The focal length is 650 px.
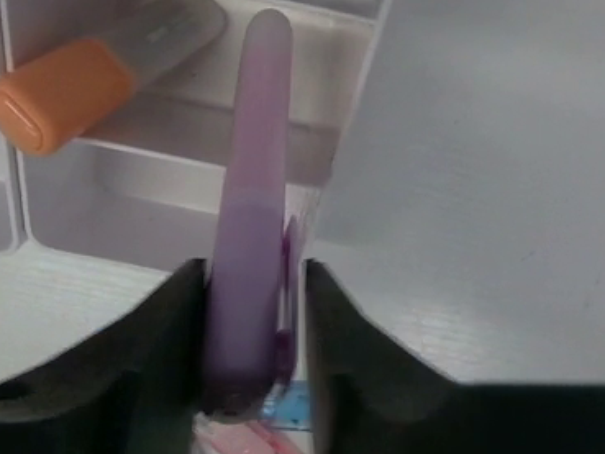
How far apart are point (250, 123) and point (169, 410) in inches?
2.96

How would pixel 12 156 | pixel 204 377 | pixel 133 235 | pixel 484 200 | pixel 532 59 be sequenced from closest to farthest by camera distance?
pixel 204 377 < pixel 12 156 < pixel 133 235 < pixel 532 59 < pixel 484 200

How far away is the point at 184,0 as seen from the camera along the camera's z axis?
0.234 meters

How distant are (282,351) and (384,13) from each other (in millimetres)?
83

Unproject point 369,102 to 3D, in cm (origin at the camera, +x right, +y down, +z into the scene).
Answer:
(2.8, -5.3, 27.3)

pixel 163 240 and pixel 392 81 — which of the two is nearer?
pixel 163 240

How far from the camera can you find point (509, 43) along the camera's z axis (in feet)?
0.873

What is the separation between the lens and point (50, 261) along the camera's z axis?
294 millimetres

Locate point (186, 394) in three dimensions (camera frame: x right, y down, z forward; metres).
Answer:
(-0.021, 0.030, 0.115)

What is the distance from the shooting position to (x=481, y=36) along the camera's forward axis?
26.5 cm

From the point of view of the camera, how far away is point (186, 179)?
0.282 m

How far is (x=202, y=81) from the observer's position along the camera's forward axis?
0.868 feet

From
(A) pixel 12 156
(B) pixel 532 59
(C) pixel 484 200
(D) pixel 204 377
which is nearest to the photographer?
(D) pixel 204 377

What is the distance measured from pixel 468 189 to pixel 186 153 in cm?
14.5

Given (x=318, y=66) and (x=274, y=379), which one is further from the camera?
(x=318, y=66)

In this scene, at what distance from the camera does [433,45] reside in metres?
0.266

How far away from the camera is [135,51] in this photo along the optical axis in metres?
0.196

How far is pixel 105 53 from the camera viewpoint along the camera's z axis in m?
0.186

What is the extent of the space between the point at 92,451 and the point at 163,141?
0.141 m

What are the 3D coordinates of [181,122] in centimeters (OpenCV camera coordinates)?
(-4.0, -3.4, 20.7)

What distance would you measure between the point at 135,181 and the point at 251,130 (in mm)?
145

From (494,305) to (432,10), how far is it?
138 millimetres

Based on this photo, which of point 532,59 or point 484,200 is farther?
point 484,200
